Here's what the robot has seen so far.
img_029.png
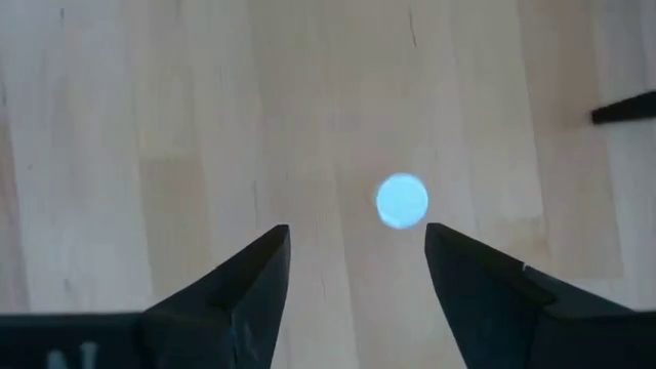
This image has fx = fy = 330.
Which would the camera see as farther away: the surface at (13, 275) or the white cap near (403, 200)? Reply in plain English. That's the surface at (13, 275).
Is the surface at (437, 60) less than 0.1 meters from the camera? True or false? False
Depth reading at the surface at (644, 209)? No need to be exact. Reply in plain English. Its depth is about 0.23 meters.
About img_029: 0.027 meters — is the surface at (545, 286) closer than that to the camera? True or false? False
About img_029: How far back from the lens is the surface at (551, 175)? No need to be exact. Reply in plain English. About 0.23 meters from the camera.
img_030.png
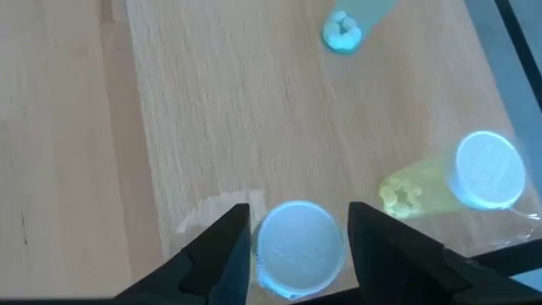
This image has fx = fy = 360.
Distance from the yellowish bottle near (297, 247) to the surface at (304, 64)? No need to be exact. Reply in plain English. Close to 0.12 meters.
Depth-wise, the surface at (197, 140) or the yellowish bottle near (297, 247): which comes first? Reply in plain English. Should be the yellowish bottle near (297, 247).
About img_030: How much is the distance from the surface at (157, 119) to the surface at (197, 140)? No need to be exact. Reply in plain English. My estimate is 0.02 meters.
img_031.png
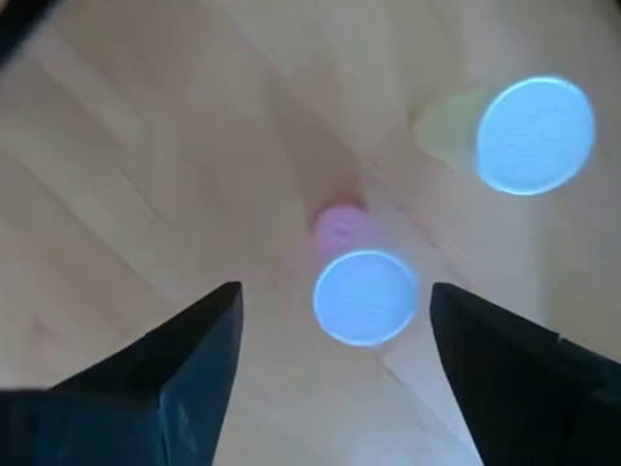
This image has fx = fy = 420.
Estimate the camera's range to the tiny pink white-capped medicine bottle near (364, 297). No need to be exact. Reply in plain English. The tiny pink white-capped medicine bottle near (364, 297) sits about 0.10 meters away.
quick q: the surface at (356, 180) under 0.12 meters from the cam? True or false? False
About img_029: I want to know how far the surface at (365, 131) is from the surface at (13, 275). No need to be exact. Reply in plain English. Somewhere around 0.28 meters.
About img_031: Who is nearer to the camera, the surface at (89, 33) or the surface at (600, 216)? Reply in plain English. The surface at (89, 33).
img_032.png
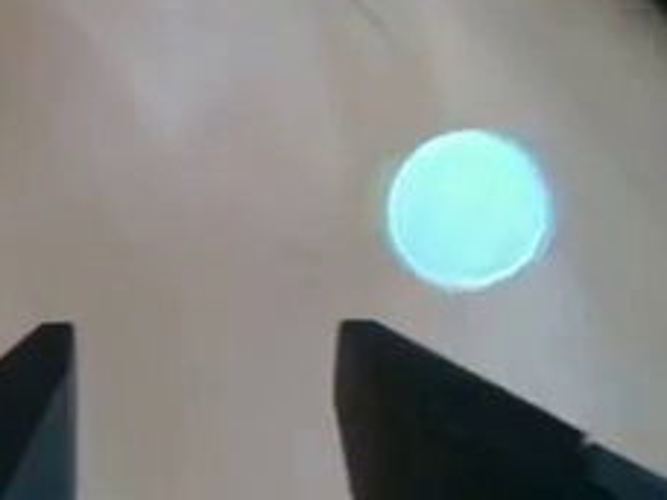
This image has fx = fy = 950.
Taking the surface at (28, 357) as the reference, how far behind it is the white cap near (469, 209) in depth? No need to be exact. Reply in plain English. Around 0.15 meters deeper.
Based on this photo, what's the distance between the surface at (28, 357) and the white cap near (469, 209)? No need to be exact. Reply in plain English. I get 0.16 meters.
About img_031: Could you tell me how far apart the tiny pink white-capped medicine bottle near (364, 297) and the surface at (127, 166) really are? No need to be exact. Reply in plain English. roughly 0.11 meters
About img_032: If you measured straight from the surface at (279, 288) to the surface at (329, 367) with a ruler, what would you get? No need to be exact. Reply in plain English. Around 0.02 meters, point to point.
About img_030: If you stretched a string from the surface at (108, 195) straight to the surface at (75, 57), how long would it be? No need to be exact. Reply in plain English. About 0.13 meters, straight-line.
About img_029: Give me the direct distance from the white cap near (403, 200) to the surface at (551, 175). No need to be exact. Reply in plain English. roughly 0.14 meters
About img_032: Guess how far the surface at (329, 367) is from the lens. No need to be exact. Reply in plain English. Roughly 0.24 meters.
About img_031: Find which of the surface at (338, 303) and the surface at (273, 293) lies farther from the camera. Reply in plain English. the surface at (273, 293)
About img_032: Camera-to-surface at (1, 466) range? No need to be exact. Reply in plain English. I'd estimate 0.07 meters.
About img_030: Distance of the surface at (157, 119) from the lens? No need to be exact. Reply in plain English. 0.17 meters.
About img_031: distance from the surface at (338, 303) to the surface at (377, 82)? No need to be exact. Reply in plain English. About 0.09 meters, straight-line.
